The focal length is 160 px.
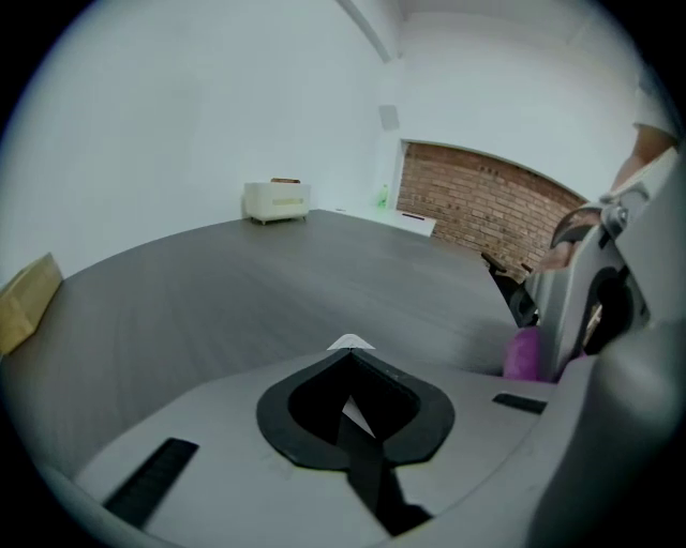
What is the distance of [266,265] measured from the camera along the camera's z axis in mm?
258

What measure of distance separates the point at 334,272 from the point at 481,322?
0.781 feet

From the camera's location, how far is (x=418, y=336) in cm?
16.1

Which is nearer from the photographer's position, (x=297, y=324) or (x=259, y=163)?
(x=297, y=324)

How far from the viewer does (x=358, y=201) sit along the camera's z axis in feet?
4.026

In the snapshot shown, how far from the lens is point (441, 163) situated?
123.6cm

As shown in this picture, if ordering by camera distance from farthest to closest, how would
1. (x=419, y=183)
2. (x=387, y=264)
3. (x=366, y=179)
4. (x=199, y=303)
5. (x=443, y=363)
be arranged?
(x=419, y=183), (x=366, y=179), (x=387, y=264), (x=199, y=303), (x=443, y=363)

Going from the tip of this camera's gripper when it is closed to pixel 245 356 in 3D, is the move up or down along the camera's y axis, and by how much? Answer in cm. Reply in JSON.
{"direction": "down", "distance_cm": 2.0}

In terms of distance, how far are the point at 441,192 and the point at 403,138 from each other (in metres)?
0.616

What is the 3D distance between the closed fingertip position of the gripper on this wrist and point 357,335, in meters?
0.049

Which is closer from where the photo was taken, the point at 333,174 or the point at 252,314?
the point at 252,314

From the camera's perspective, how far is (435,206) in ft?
4.616

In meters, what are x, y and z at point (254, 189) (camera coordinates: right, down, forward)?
(-0.281, -0.256, 0.432)

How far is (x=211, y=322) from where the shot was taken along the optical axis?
0.456 ft

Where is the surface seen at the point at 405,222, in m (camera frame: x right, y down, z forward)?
(0.362, -0.300, 0.911)

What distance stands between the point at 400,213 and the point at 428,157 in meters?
0.745

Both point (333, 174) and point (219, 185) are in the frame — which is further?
point (333, 174)

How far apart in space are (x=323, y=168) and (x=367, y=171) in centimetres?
55.2

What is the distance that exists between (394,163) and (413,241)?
1.187m

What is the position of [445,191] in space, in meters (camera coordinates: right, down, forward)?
(0.960, -0.779, 1.311)

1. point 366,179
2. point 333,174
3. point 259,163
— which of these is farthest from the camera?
point 366,179

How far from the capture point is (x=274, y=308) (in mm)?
174

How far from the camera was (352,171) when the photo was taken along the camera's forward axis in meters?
1.014

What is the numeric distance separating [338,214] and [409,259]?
1.712 ft

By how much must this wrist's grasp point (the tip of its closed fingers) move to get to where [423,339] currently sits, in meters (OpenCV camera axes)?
(0.077, 0.020, 0.048)

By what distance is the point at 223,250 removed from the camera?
0.287m

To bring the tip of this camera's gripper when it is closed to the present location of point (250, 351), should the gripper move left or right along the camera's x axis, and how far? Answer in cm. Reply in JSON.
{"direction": "left", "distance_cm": 9.2}
